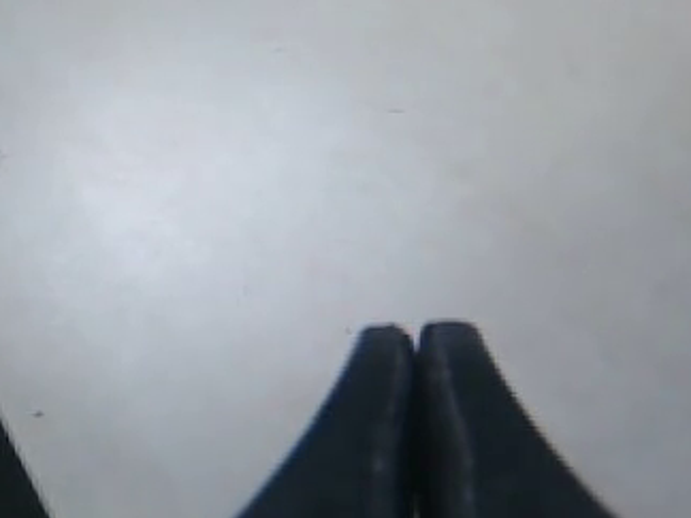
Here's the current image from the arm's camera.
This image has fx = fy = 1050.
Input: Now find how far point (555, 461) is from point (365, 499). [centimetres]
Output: 1.6 cm.
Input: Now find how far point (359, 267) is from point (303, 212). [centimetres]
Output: 4.4 cm.
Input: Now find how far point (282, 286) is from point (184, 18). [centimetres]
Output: 20.3 cm.
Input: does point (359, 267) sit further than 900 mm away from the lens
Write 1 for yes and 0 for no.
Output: 0
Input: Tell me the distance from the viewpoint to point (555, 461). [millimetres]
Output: 87 mm.
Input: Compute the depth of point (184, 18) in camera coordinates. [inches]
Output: 23.9 in.
